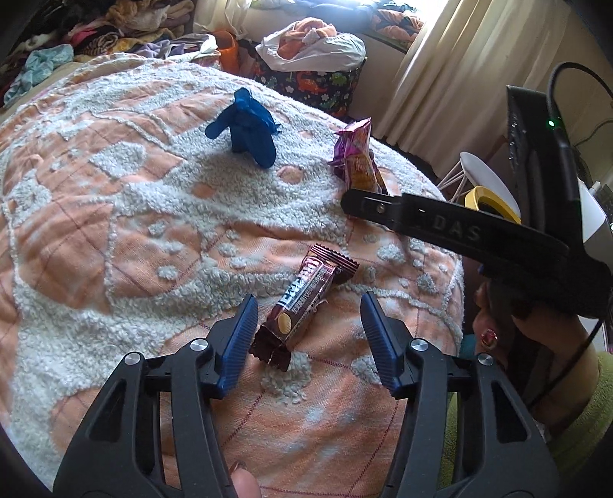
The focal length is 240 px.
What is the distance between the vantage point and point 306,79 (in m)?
0.831

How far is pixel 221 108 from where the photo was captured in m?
0.214

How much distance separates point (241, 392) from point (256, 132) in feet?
0.584

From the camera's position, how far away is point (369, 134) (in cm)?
17.3

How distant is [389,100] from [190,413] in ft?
4.410

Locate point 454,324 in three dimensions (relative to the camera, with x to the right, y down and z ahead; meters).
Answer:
(0.124, 0.067, 0.161)

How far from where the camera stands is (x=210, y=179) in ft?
0.539

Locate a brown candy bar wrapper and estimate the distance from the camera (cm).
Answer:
(307,299), 11.4 cm

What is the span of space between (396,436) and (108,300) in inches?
6.96

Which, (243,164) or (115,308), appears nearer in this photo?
(115,308)

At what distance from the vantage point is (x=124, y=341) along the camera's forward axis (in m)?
0.084

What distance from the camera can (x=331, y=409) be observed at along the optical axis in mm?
96

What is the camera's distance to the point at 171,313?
0.103m

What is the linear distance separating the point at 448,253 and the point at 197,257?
23.1 centimetres

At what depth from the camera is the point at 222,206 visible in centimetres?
15.3

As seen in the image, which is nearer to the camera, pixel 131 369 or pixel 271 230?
pixel 131 369

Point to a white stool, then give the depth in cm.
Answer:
(483,178), 62.9 cm

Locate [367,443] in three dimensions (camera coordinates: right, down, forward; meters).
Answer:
(0.033, 0.106, 0.089)

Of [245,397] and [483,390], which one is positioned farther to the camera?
[245,397]
